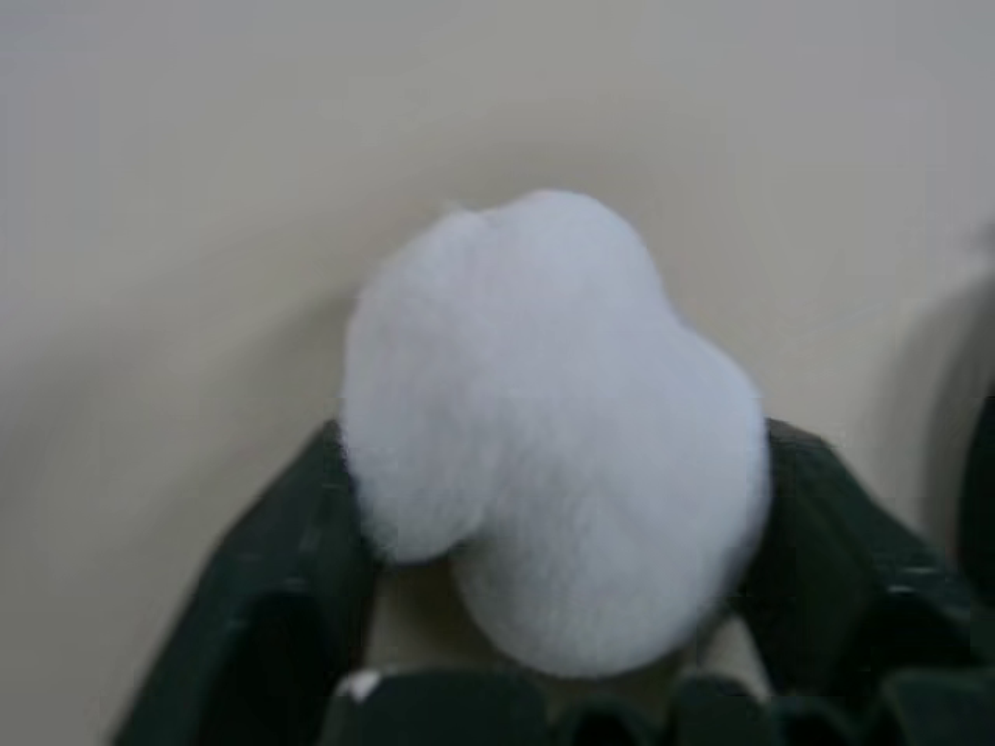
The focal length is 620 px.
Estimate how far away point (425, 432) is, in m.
0.070
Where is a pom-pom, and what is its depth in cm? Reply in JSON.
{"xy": [544, 429], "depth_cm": 6.7}
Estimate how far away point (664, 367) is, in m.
0.074
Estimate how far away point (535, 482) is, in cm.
6.8
